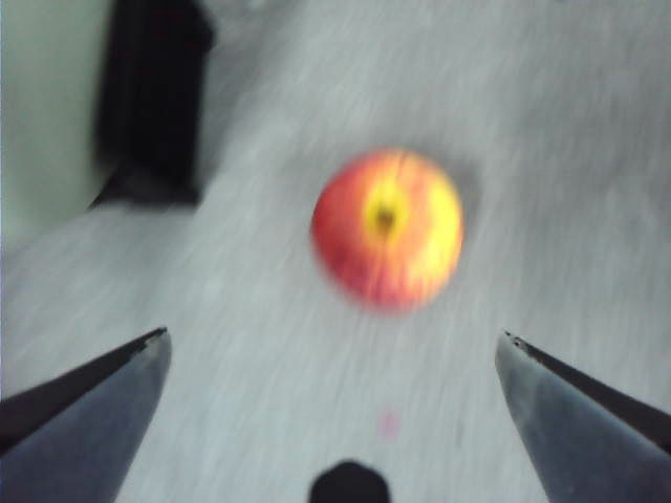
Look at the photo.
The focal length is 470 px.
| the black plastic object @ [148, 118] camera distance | 23.7 cm |
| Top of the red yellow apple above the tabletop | 6.3 cm |
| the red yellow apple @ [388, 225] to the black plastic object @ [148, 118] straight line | 13.2 cm |
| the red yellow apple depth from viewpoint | 20.8 cm |
